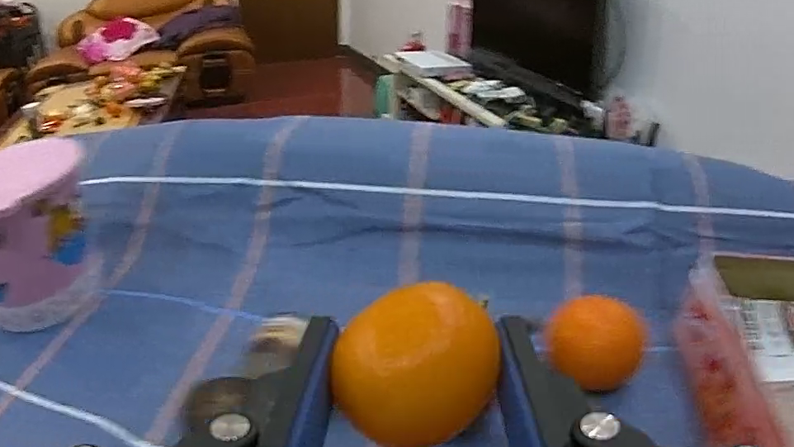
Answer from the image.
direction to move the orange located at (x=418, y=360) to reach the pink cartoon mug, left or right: left
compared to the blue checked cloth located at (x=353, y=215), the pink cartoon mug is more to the left in this shot.
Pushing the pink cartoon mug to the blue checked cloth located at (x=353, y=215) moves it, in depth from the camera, farther
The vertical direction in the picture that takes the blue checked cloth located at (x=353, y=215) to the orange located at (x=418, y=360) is down.
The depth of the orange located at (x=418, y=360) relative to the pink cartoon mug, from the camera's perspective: closer.
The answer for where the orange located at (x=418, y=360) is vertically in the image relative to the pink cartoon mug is down.
